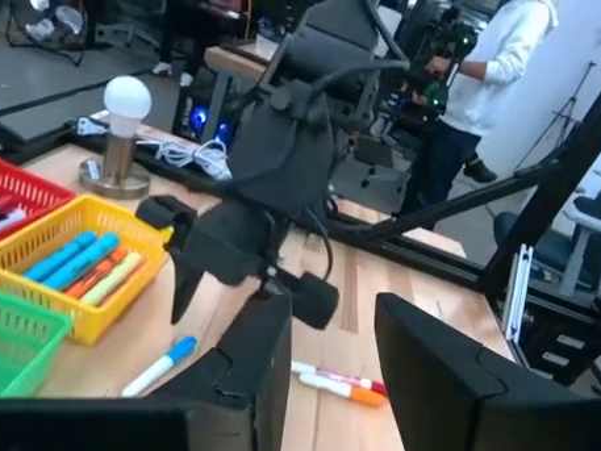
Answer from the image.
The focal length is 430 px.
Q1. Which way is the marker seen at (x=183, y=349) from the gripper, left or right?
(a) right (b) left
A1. b

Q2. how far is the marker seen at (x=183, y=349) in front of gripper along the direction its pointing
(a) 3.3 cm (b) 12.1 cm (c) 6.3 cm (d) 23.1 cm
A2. d

